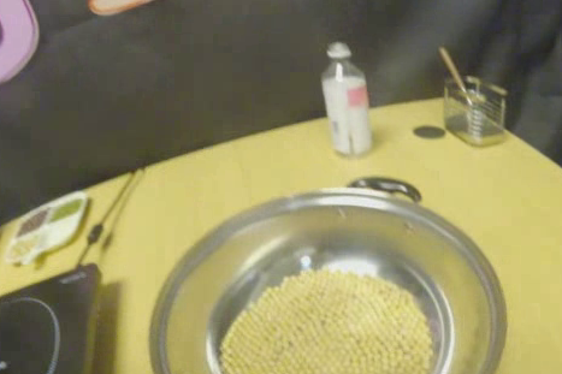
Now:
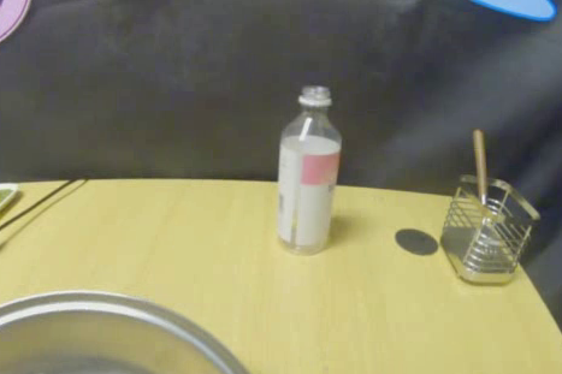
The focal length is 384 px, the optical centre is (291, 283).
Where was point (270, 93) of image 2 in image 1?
[284, 60]
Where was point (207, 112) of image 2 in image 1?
[236, 85]
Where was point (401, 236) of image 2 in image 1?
[417, 131]
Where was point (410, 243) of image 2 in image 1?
[426, 134]
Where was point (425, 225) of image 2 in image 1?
[429, 121]
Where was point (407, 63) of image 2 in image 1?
[372, 14]
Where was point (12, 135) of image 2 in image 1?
[57, 152]
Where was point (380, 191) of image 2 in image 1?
[386, 108]
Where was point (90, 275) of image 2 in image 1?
[219, 221]
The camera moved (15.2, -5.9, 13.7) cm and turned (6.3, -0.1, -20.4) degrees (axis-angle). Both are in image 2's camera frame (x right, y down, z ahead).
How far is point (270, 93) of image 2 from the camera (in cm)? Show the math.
Match in image 1: (284, 60)
Lens distortion: too large to triangulate
Depth ~ 45.3 cm
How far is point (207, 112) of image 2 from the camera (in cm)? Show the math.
Match in image 1: (236, 85)
Lens distortion: too large to triangulate
Depth ~ 47.7 cm
